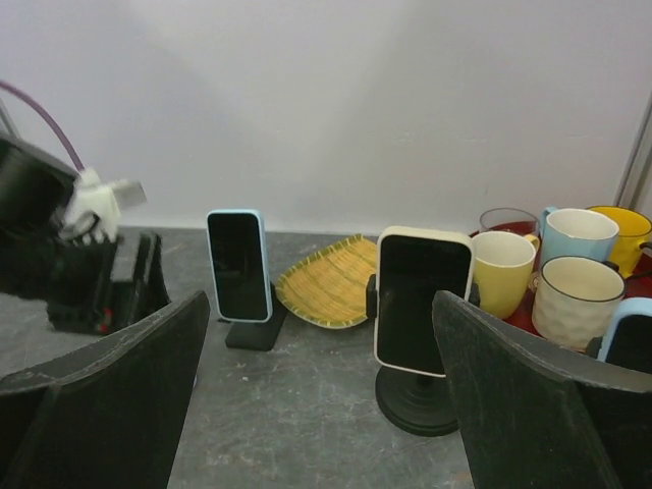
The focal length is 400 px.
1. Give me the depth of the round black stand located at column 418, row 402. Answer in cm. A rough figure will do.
44 centimeters.
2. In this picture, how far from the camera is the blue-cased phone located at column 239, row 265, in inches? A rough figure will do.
20 inches.
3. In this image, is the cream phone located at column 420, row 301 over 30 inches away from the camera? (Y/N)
N.
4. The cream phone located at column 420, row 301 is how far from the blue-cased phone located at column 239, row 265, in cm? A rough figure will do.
26 centimeters.
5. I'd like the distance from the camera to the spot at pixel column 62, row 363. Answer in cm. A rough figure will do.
8 centimeters.
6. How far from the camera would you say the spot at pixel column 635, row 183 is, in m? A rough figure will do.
0.62 meters.
